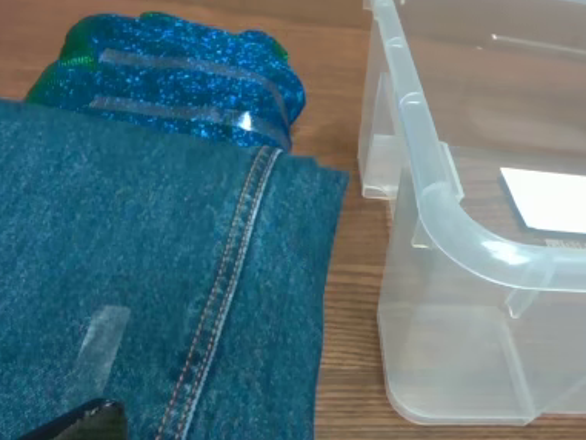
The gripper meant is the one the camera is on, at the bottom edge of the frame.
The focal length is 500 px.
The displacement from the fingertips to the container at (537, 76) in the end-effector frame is 5.1in to the right, 1.1in up and 12.8in forward.
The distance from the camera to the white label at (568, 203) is 15.4in.
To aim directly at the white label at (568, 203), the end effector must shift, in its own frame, down.
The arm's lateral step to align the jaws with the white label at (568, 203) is 6.2in to the right.
